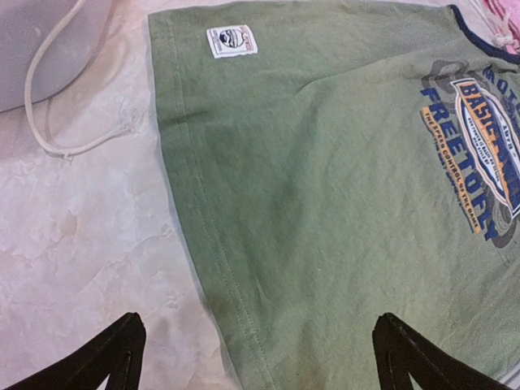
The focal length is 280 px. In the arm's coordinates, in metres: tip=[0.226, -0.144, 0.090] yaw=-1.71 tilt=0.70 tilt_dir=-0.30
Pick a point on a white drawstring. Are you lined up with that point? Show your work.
White drawstring: pixel (63, 152)
Going straight down, the gripper lands at: (241, 301)
Error right in the image ~ -0.145 m
Error up in the image ~ 0.103 m
Image right, in the arm's axes = (cos(yaw), sin(yaw)) = (cos(-1.71), sin(-1.71)) = (-0.139, -0.990)
Image up, in the arm's axes = (-sin(yaw), cos(yaw)) = (0.990, -0.139)
Move = error right * image right + error up * image up = -0.145 * (-0.139, -0.990) + 0.103 * (0.990, -0.139) = (0.122, 0.129) m
Target = tip + move = (0.226, -0.144) + (0.122, 0.129) = (0.348, -0.015) m
Length of the move = sqrt(0.122**2 + 0.129**2) = 0.178 m
Lined up (within 0.02 m)? 0.178 >= 0.02, so no
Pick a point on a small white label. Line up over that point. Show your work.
Small white label: pixel (230, 41)
Going straight down, the gripper lands at: (241, 301)
Error right in the image ~ -0.014 m
Error up in the image ~ 0.218 m
Image right, in the arm's axes = (cos(yaw), sin(yaw)) = (cos(-1.71), sin(-1.71)) = (-0.139, -0.990)
Image up, in the arm's axes = (-sin(yaw), cos(yaw)) = (0.990, -0.139)
Move = error right * image right + error up * image up = -0.014 * (-0.139, -0.990) + 0.218 * (0.990, -0.139) = (0.218, -0.016) m
Target = tip + move = (0.226, -0.144) + (0.218, -0.016) = (0.444, -0.160) m
Length of the move = sqrt(0.218**2 + (-0.016)**2) = 0.219 m
Already lined up (within 0.02 m)? 0.219 >= 0.02, so no
